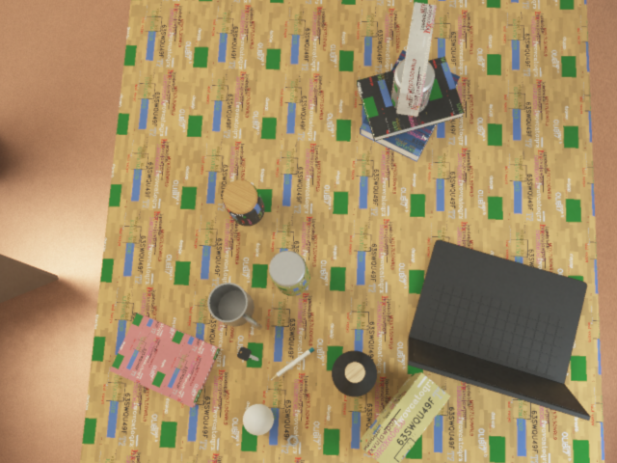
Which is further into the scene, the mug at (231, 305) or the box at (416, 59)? the mug
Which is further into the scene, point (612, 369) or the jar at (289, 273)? point (612, 369)
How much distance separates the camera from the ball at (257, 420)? ~1.26 metres
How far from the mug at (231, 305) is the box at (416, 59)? ~0.58 metres
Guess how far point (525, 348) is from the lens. ~1.30 metres
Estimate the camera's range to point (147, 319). ~1.35 metres
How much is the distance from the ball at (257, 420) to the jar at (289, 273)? ~0.28 metres
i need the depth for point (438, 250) ~1.36 metres
